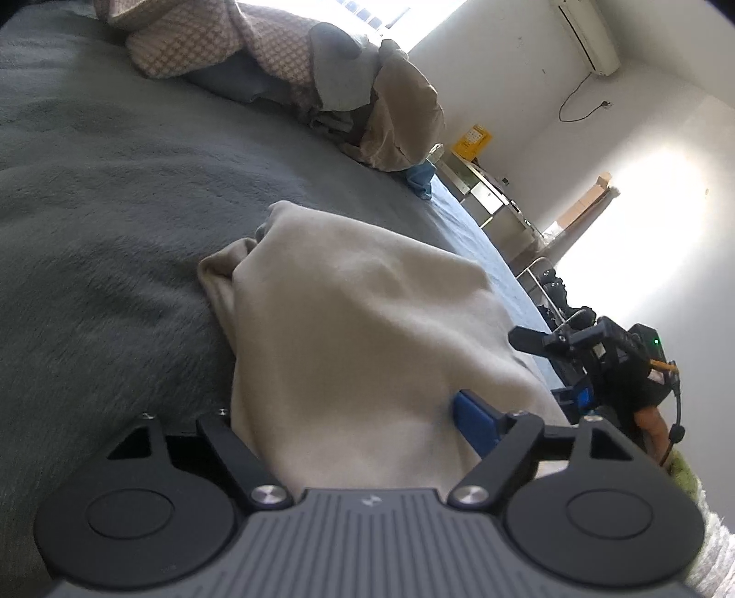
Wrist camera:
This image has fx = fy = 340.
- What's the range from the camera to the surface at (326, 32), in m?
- Approx. 0.383 m
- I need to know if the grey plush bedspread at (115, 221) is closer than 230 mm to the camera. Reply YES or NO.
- YES
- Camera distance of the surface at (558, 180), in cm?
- Approx. 206.8 cm
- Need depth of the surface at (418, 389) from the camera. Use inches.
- Approx. 5.5 in
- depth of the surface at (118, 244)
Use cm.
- Approx. 12.2 cm
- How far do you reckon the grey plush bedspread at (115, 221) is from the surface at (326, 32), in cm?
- Approx. 45.9 cm
